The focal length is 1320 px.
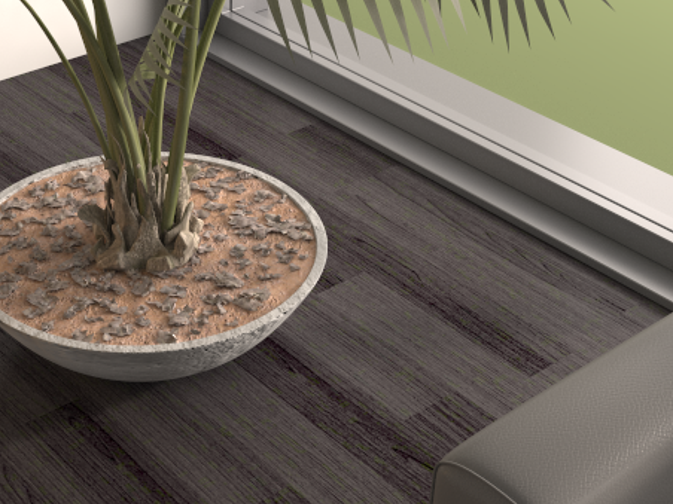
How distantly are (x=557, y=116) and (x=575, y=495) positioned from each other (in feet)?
6.28

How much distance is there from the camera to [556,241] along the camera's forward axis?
8.53ft

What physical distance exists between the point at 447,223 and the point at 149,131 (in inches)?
29.7

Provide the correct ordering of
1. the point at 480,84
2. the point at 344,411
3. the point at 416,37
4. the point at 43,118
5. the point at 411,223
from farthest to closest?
1. the point at 416,37
2. the point at 480,84
3. the point at 43,118
4. the point at 411,223
5. the point at 344,411

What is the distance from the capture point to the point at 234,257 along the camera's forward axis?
7.23 feet

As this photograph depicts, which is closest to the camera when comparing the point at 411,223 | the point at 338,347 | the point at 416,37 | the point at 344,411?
the point at 344,411

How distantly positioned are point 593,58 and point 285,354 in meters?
1.45

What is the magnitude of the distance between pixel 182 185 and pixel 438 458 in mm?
603

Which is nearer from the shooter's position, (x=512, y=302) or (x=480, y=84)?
(x=512, y=302)

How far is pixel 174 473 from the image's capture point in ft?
6.62

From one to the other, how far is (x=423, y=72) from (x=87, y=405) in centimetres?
141

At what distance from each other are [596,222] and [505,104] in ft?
1.80

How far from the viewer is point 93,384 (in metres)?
2.19

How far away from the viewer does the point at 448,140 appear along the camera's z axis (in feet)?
9.35

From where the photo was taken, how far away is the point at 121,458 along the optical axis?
2040 millimetres

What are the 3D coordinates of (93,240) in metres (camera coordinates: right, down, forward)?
(-0.41, -0.02, 2.22)

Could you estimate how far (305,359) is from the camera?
2.27 metres

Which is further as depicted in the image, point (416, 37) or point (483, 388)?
point (416, 37)

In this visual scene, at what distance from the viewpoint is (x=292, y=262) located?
219 centimetres

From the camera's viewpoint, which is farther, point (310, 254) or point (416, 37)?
point (416, 37)

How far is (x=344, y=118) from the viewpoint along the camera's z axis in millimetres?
2987

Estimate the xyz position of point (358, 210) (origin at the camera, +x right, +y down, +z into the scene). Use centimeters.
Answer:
(4, -8, 269)

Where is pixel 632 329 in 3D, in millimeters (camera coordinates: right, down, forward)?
(522, 137, 2391)
